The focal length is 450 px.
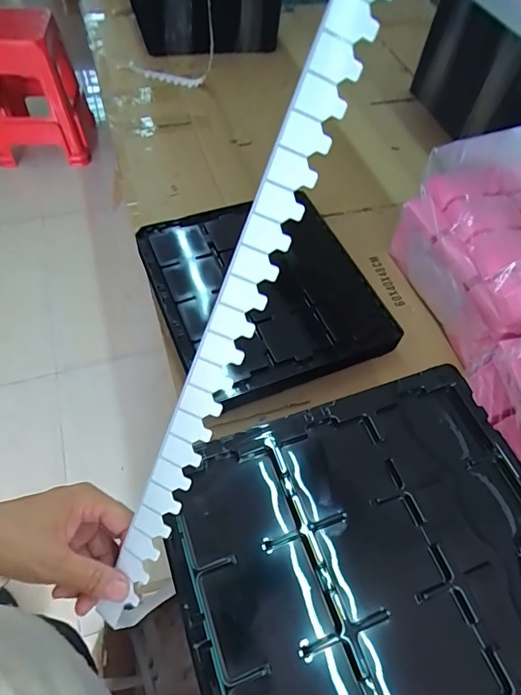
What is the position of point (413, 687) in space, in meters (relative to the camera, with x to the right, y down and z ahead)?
(0.182, 0.403, 0.529)

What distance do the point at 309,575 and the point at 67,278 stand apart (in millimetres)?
1414

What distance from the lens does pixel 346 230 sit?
35.57 inches

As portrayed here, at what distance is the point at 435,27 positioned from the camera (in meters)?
1.07

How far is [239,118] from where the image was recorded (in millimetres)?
1022

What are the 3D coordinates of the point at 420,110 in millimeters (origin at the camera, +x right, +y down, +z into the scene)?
(434, -642, 1211)

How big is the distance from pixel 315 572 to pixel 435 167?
683mm

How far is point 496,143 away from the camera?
0.77m

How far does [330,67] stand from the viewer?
249mm

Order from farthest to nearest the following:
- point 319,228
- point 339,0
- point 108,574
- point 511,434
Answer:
point 319,228 → point 511,434 → point 108,574 → point 339,0

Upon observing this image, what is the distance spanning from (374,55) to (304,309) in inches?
38.66

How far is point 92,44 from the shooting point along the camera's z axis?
1.17 m

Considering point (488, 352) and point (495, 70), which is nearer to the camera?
point (488, 352)

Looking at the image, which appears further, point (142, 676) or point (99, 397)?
point (99, 397)

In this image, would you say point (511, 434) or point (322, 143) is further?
point (511, 434)

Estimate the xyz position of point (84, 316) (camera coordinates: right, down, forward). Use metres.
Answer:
(-0.666, -0.117, 1.687)

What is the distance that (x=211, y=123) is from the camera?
1071 mm

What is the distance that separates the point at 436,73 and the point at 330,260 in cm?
72.0

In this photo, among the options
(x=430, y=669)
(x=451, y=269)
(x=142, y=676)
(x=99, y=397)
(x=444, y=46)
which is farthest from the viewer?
(x=99, y=397)

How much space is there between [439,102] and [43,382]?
1.45m

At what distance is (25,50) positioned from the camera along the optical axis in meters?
1.55

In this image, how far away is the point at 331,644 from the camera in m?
0.35

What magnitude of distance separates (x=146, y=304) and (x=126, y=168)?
65.0 centimetres
